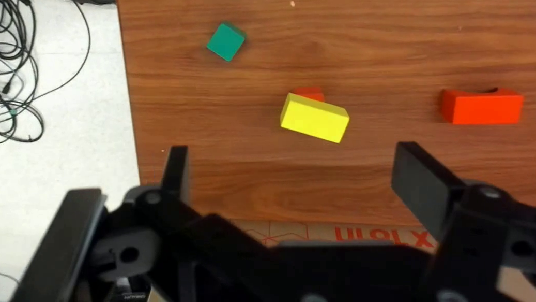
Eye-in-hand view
### If a zoomed-in crop is centered on the cube located at (227, 39) and I want it on the orange block located at (469, 108) instead, which way do I slide the crop, left or right?
right

### Is a leftward move in the image the correct choice for getting from the orange block located at (469, 108) to the cube located at (227, 39)?
yes

### If you slide a sheet of paper down over the printed photo from its top edge, which of the orange block located at (469, 108) or the cube located at (227, 39) gets hidden first?
the cube

